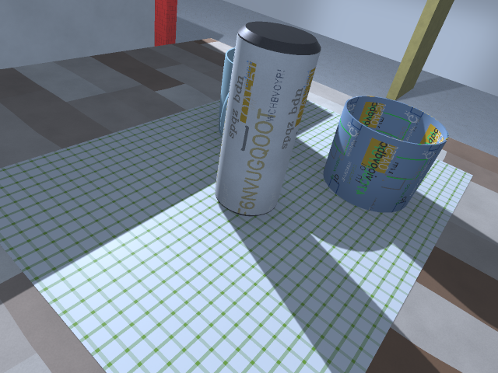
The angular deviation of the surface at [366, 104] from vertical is 1°.
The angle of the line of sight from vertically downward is 54°.
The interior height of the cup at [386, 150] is 2.6 in.
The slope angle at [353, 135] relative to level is 89°.
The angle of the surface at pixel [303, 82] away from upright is 1°.
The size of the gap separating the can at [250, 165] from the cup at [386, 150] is 2.2 in.
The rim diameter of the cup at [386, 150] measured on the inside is 3.4 in.
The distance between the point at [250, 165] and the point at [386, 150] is 4.4 in.
